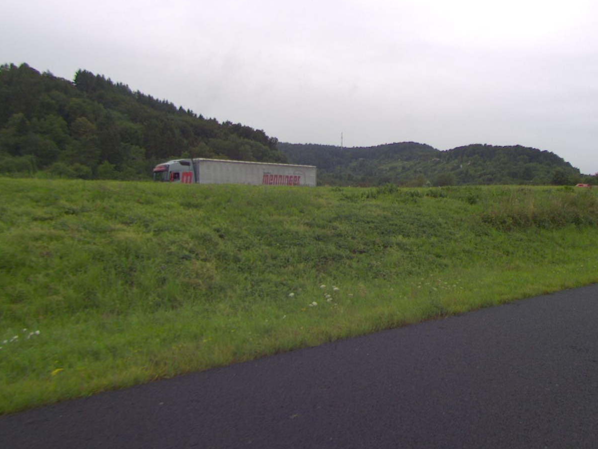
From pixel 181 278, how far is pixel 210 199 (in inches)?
255

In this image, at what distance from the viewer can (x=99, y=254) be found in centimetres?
886

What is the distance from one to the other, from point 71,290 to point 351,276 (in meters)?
5.28

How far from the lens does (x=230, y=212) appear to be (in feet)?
43.7

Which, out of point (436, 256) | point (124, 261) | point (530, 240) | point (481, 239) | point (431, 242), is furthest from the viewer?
point (530, 240)

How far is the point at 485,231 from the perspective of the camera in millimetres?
16230

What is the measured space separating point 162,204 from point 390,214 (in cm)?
671

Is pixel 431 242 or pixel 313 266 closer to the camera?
pixel 313 266

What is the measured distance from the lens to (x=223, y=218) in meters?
12.6

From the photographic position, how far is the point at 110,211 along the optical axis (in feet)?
39.0

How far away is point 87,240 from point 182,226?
7.39 feet

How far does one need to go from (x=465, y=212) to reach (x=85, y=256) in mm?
13278

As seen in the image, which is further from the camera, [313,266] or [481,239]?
[481,239]

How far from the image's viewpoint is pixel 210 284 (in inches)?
337

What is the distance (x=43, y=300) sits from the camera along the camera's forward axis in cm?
712

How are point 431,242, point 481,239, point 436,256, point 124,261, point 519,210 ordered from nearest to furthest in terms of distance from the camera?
point 124,261, point 436,256, point 431,242, point 481,239, point 519,210

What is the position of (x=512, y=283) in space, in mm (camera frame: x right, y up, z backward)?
(4206, -1120, -9635)

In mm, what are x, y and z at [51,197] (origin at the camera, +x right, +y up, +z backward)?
(-5890, 630, -12099)

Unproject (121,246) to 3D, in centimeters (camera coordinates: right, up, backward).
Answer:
(-326, -38, -932)

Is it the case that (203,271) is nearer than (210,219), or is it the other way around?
(203,271)

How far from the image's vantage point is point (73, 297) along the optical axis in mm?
7338

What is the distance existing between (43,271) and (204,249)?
3.00 meters

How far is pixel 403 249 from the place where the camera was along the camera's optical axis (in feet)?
42.5
